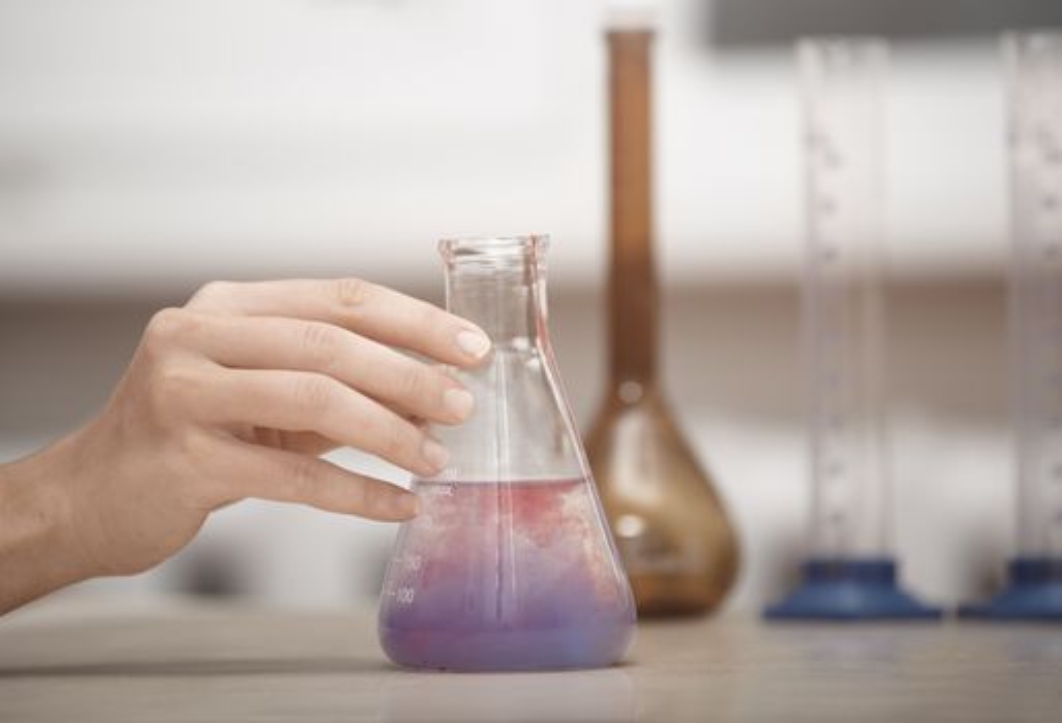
larger item between the tall glass cylinder near column 846, row 339 and the erlenmeyer flask near column 505, row 500: The tall glass cylinder
length estimate for the laboratory glassware near column 637, row 405: 0.24 metres
line length the tall glass cylinder near column 846, row 339 to the erlenmeyer flask near column 505, row 500: 0.31 metres
the erlenmeyer flask near column 505, row 500 distance to camera: 0.95 metres
